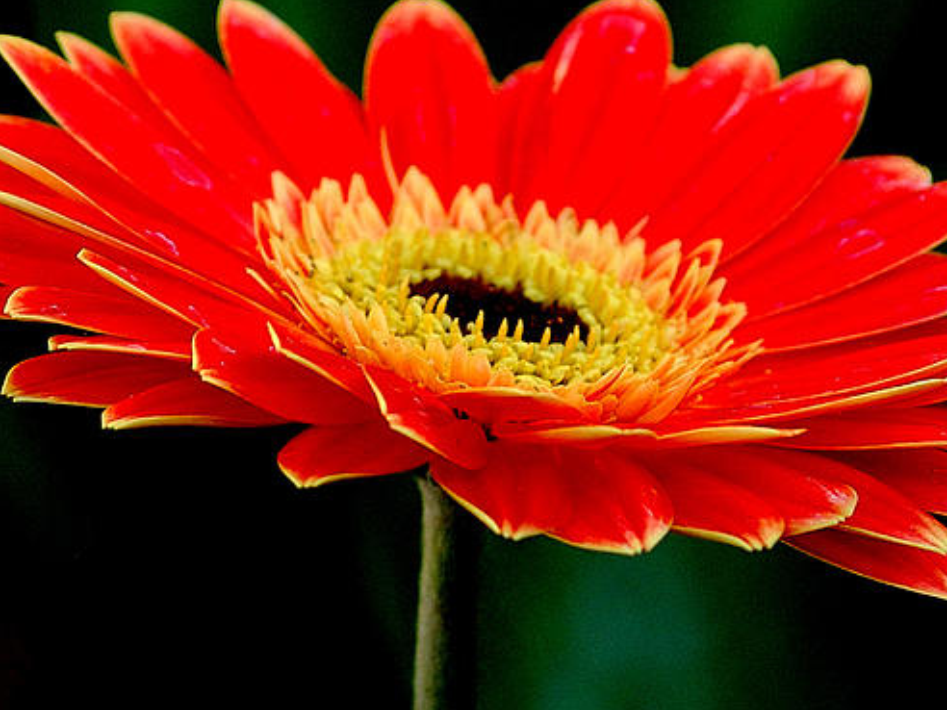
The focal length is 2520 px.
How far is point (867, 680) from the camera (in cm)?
23.4
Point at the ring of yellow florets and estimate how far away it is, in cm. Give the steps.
Position in the image: (499, 297)
Endpoints: (260, 239), (753, 351)
Size in the image = √((753 − 260)² + (351 − 239)²) = 506 px
Real size ≈ 4.3 cm
Distance = focal length × real size ÷ size in the image = 2520 × 4.3 ÷ 506 = 21.4 cm
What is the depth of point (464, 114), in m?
0.225
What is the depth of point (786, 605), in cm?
23.3
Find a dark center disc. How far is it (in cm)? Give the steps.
Position in the image: (501, 308)
Endpoints: (410, 283), (588, 331)
Size in the image = √((588 − 410)² + (331 − 283)²) = 184 px
Real size ≈ 1.6 cm
Distance = focal length × real size ÷ size in the image = 2520 × 1.6 ÷ 184 = 21.9 cm
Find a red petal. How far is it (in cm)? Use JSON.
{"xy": [870, 362], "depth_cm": 20.3}
